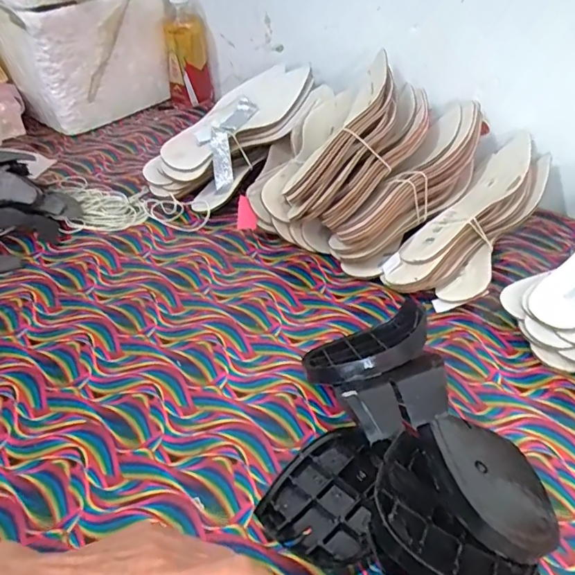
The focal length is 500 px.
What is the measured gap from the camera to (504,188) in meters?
0.581

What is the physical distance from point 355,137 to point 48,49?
21.81 inches

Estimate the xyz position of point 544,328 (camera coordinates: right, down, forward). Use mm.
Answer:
(240, 38, 467)

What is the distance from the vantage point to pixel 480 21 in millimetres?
635

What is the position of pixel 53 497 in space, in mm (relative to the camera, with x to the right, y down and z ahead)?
(-181, 162, 387)

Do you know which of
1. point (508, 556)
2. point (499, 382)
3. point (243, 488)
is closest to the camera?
point (508, 556)

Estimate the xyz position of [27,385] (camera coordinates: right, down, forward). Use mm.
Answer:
(-238, 90, 457)

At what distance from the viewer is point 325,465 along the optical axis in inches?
15.54

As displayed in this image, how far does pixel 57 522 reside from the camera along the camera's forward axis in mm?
368

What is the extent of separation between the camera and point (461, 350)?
499mm

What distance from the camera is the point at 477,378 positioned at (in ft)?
1.547

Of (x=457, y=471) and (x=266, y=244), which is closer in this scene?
(x=457, y=471)

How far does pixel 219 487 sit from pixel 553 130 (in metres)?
0.597

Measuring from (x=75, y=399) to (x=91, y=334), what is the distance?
0.076m

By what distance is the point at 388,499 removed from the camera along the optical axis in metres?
0.325

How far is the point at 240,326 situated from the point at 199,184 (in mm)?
259

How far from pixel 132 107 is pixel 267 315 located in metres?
0.584

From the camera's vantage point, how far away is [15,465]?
40.4 cm

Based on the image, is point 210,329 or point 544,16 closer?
point 210,329

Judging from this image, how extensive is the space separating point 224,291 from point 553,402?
13.48 inches

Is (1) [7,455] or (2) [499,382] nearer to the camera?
(1) [7,455]

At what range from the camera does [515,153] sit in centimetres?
61.6

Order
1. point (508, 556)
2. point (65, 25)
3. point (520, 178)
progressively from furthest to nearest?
1. point (65, 25)
2. point (520, 178)
3. point (508, 556)
